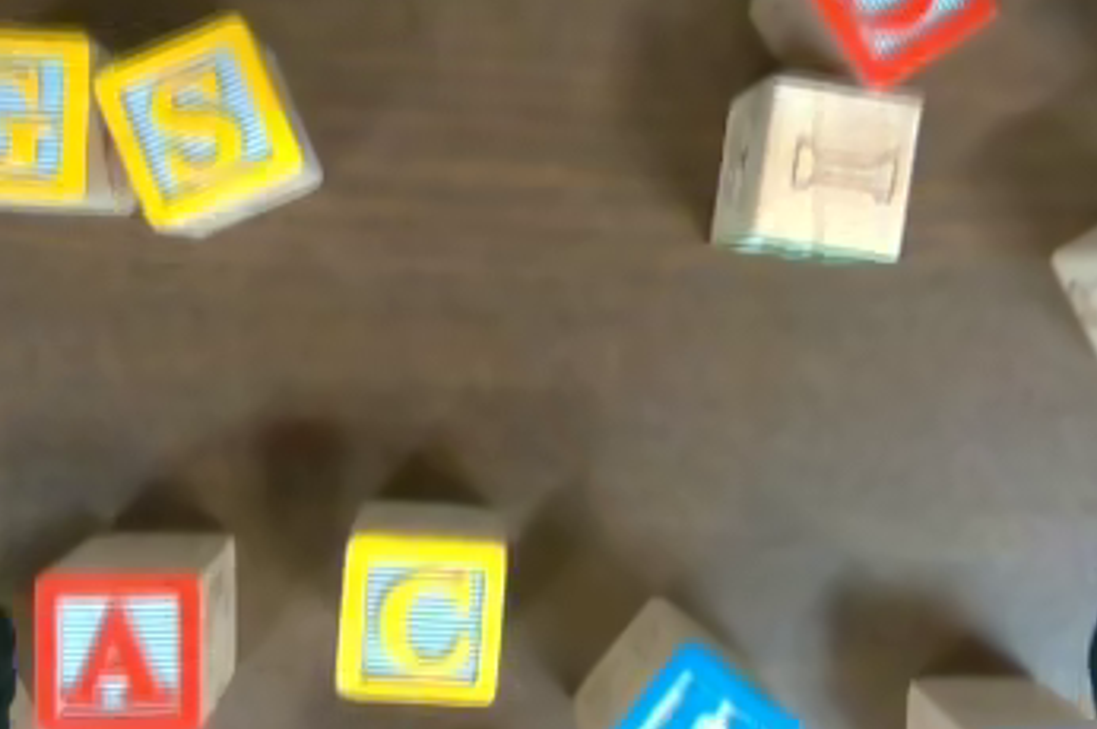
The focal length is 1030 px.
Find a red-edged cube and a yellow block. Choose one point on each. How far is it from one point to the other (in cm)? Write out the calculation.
Red-edged cube: at (876, 1), depth ~ 19.5 cm
Yellow block: at (1, 134), depth ~ 18.7 cm
Offset across the image ~ 16.4 cm
Depth offset = 19.5 - 18.7 = 0.8 cm
Distance = sqrt(offset across the image**2 + depth offset**2) = sqrt(16.4**2 + 0.8**2) = 16.4 cm
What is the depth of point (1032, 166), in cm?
22.8
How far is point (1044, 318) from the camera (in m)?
0.228
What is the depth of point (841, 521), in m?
0.226
